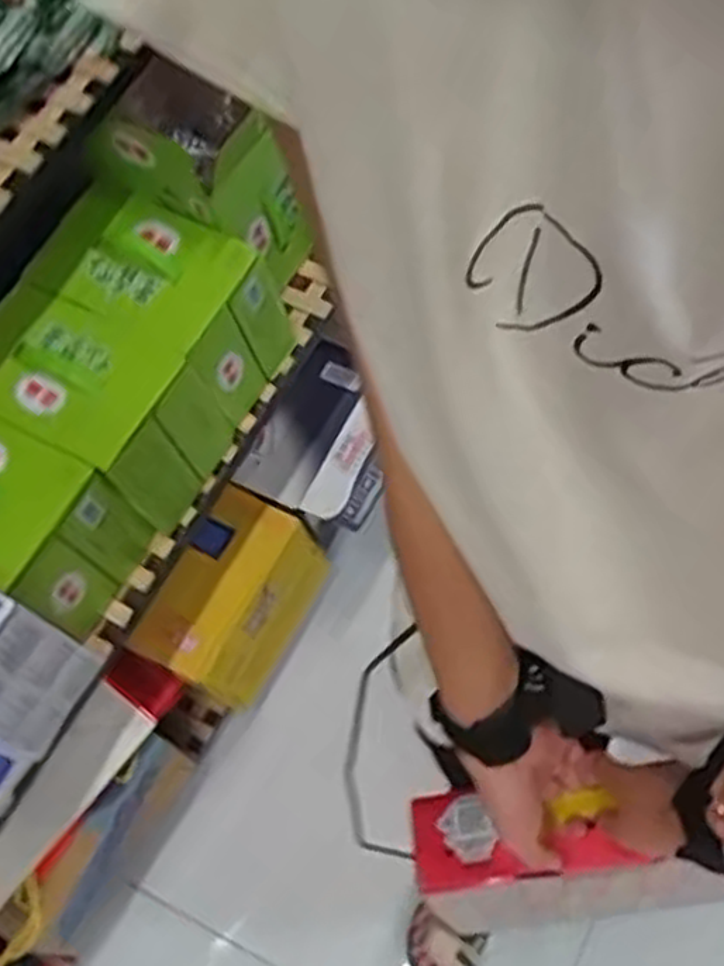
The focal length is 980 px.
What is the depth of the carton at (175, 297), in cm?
106.6
